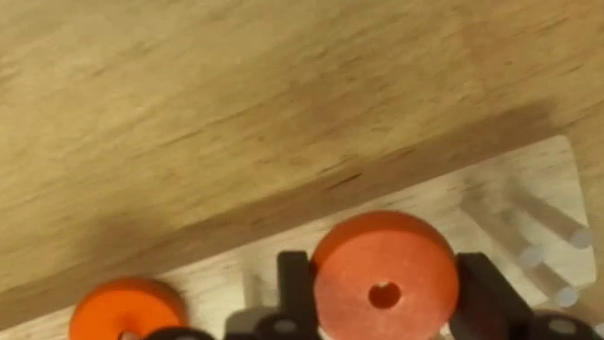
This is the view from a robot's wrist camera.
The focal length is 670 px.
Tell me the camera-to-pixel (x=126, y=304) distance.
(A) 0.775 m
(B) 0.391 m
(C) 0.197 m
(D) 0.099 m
(C)
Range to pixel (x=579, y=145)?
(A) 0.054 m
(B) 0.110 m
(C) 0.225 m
(C)
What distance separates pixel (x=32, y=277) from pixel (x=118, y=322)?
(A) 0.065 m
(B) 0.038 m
(B)
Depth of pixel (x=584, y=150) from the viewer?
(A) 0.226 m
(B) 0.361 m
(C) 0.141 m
(A)
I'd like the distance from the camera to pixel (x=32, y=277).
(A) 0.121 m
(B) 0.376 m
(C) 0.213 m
(C)
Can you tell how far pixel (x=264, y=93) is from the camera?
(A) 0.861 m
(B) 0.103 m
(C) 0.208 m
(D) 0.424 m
(C)
